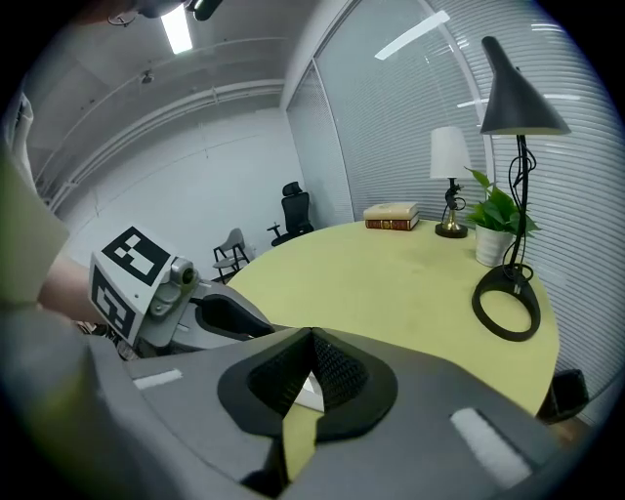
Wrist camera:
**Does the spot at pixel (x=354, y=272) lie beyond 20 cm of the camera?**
Yes

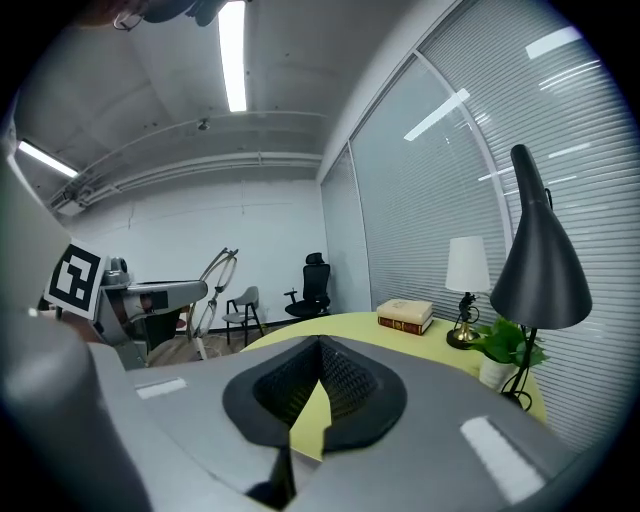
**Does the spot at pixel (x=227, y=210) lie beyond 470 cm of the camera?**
No

